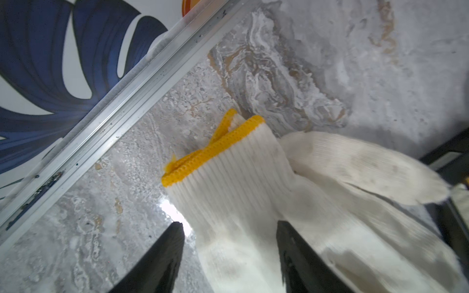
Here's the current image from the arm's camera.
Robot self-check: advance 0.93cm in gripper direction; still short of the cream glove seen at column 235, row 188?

yes

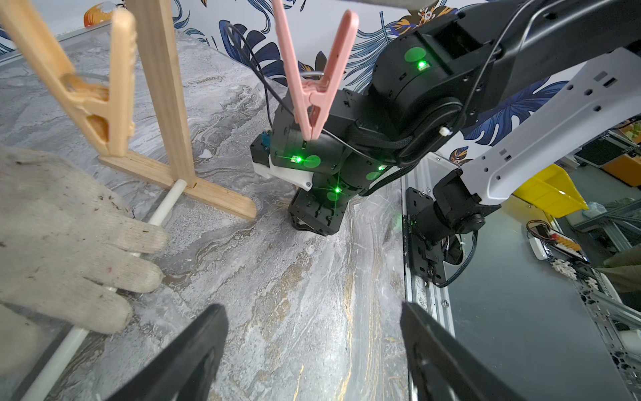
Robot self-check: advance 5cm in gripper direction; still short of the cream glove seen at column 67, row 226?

yes

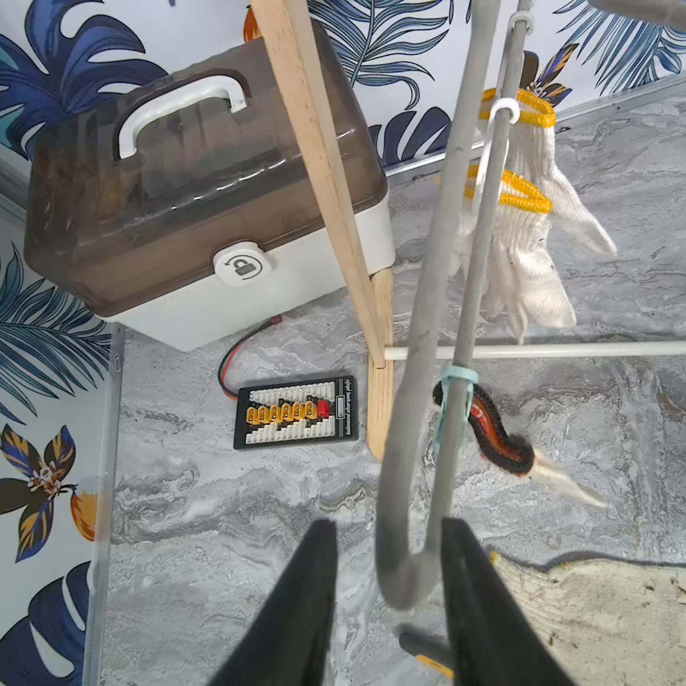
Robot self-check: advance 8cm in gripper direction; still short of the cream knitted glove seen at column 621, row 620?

yes

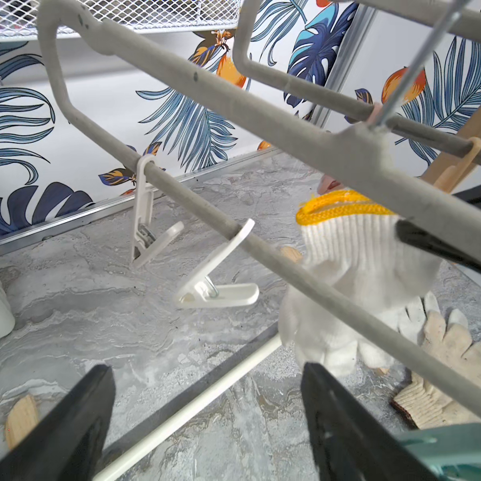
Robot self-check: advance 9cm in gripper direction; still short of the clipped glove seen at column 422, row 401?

yes

